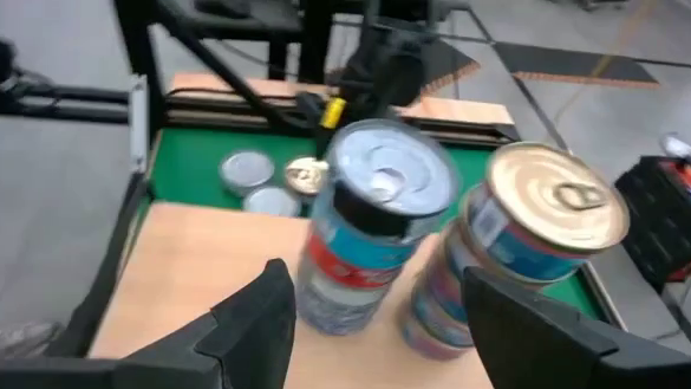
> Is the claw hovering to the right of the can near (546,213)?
No
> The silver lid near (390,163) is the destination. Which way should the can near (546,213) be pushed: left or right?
left
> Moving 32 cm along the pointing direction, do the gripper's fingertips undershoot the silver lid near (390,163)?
No
